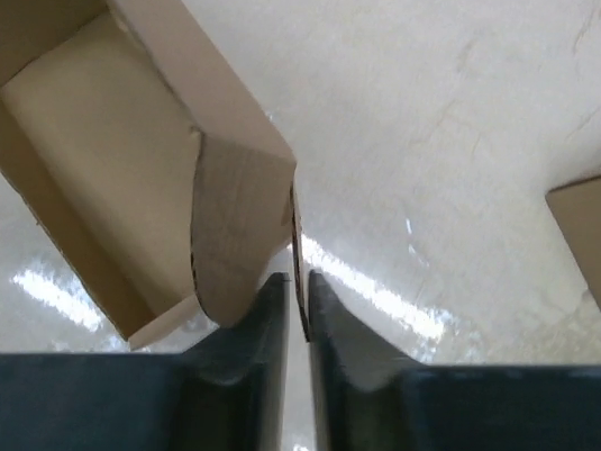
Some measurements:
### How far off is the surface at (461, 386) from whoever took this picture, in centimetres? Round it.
The surface at (461, 386) sits about 4 centimetres away.

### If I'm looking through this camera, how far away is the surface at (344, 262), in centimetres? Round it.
The camera is 26 centimetres from the surface at (344, 262).

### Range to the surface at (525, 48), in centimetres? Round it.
The camera is 29 centimetres from the surface at (525, 48).

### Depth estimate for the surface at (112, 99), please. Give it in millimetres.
It's about 260 millimetres away.

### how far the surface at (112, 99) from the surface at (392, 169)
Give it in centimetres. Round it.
About 17 centimetres.

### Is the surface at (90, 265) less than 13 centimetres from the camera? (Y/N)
N.

